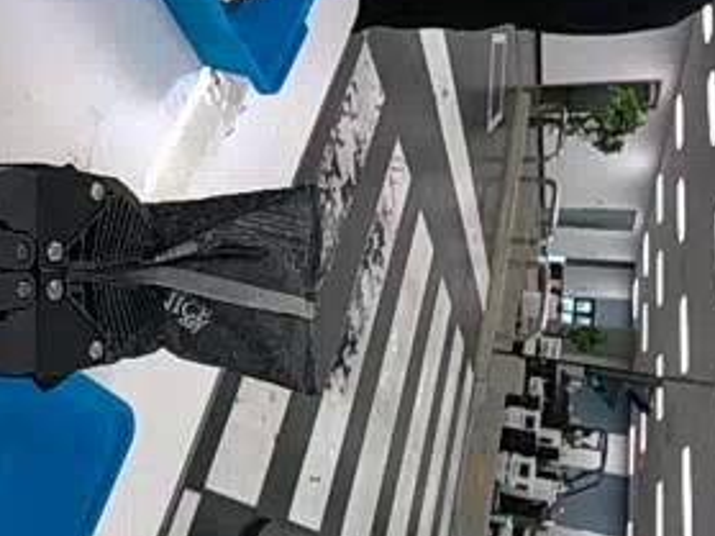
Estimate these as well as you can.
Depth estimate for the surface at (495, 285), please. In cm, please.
736.2

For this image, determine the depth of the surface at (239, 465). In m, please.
2.063

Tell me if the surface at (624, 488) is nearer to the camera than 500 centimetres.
no

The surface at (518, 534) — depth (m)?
8.839

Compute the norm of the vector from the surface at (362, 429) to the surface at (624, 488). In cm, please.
982.4

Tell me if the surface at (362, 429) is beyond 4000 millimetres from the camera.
no

